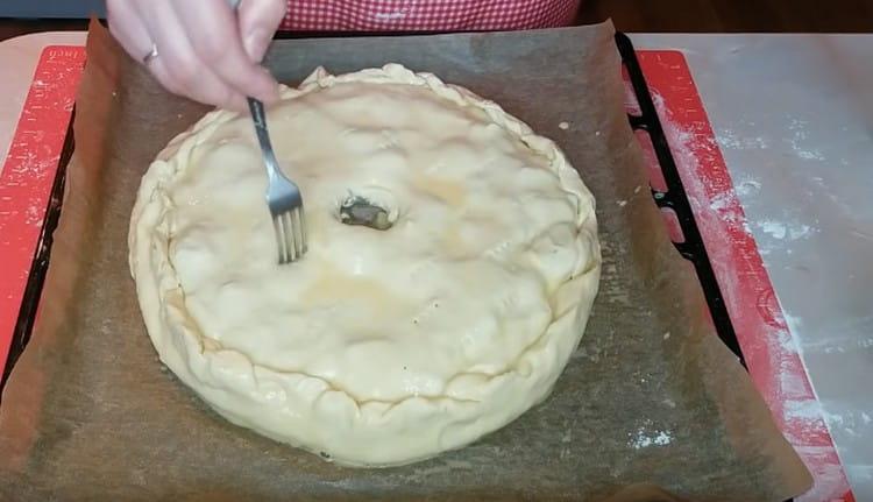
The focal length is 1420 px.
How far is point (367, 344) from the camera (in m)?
0.89
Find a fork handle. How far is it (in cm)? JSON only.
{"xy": [264, 138], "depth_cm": 90.1}
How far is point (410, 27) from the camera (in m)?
1.17
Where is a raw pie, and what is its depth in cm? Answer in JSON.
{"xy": [360, 284], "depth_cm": 91.7}
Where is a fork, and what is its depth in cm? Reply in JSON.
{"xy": [281, 195], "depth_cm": 91.5}
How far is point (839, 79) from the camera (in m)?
1.20
